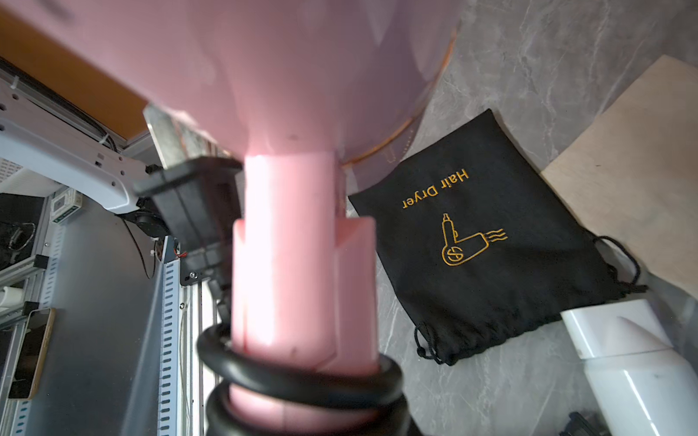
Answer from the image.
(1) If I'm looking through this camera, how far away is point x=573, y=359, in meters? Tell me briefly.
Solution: From the lens, point x=573, y=359 is about 0.314 m away.
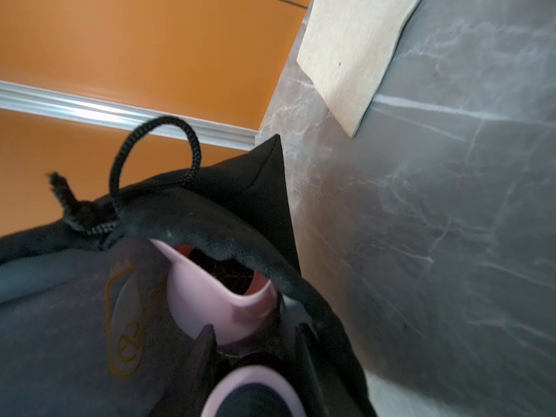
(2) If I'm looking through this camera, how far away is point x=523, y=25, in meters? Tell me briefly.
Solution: From the lens, point x=523, y=25 is about 0.102 m away.
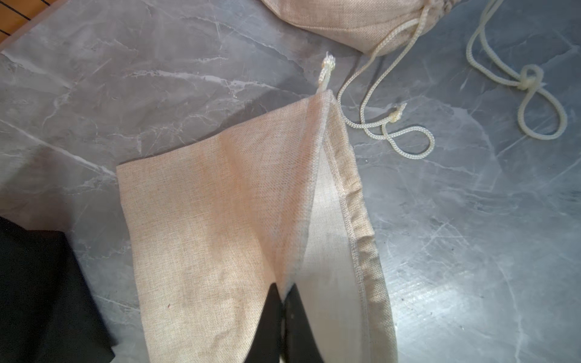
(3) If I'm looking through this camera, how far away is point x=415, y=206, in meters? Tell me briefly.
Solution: From the lens, point x=415, y=206 is about 0.183 m away.
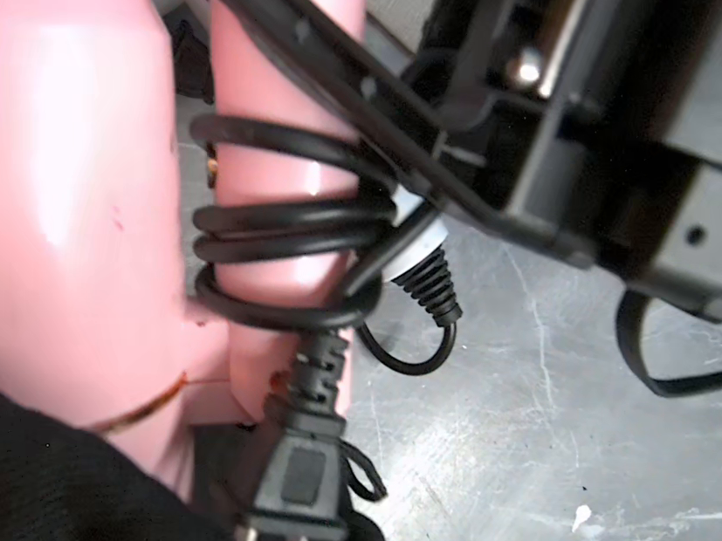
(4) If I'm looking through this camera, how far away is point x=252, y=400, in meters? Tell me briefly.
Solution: From the lens, point x=252, y=400 is about 0.129 m away.
